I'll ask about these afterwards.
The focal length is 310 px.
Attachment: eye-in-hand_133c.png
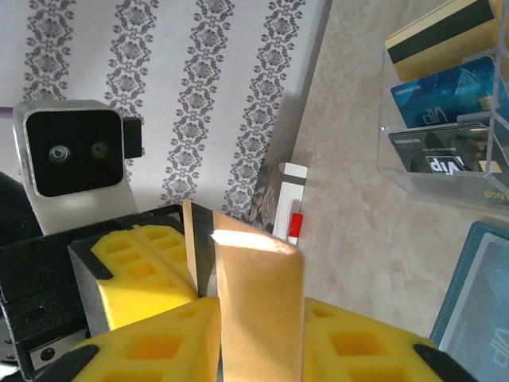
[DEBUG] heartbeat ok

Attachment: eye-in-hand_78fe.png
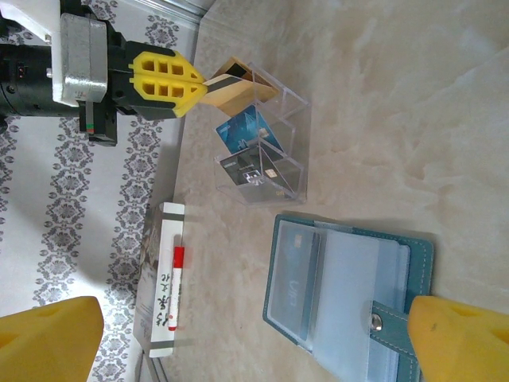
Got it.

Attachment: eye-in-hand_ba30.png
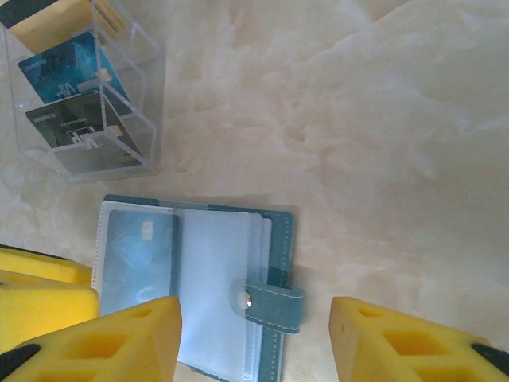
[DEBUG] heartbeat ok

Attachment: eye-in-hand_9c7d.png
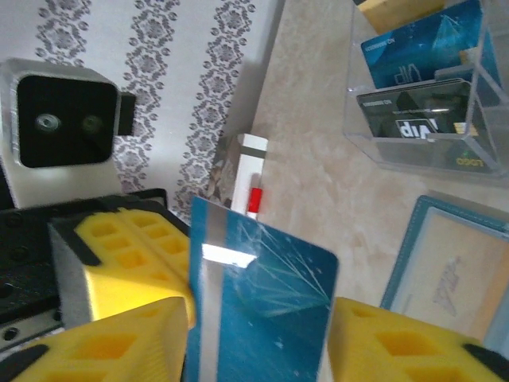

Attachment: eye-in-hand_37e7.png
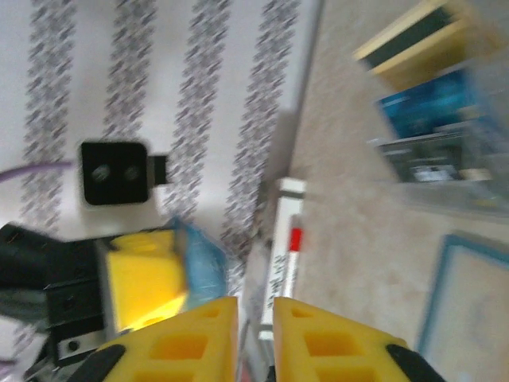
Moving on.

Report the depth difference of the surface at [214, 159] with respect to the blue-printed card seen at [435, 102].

How much farther the surface at [214, 159] is than the blue-printed card seen at [435, 102] from the camera: 46.0 cm.

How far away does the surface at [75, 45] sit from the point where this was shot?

Measured from the camera, the surface at [75, 45] is 56.4 cm away.

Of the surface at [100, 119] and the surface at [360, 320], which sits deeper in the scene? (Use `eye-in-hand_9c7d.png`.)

Of the surface at [100, 119] and the surface at [360, 320], the one farther from the camera is the surface at [100, 119].

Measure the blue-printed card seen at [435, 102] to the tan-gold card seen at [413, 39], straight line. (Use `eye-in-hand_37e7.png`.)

The blue-printed card seen at [435, 102] and the tan-gold card seen at [413, 39] sit about 4.4 cm from each other.

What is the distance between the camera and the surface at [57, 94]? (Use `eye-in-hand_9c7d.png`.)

The depth at the surface at [57, 94] is 12.9 cm.

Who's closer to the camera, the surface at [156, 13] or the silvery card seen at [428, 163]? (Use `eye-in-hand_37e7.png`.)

Between the surface at [156, 13] and the silvery card seen at [428, 163], the one closer to the camera is the silvery card seen at [428, 163].

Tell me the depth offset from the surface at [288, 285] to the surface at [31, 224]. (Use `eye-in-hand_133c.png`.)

Relative to the camera, the surface at [31, 224] is deeper than the surface at [288, 285] by 12.0 cm.

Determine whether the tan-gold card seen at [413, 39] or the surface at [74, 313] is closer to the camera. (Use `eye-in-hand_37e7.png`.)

The tan-gold card seen at [413, 39] and the surface at [74, 313] differ in depth, and the closer of them is the surface at [74, 313].

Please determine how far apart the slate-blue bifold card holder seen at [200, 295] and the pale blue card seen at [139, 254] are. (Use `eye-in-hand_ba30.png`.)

As the crow flies, the slate-blue bifold card holder seen at [200, 295] to the pale blue card seen at [139, 254] is 5.9 cm.

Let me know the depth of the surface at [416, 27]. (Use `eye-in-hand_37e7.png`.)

The distance from the camera to the surface at [416, 27] is 19.6 cm.

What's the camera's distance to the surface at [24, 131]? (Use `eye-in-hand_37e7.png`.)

Along the camera's viewing axis, the surface at [24, 131] is 57.7 cm out.

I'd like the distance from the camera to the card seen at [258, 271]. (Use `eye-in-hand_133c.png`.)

The card seen at [258, 271] lies at roughly 8.5 cm from the camera.

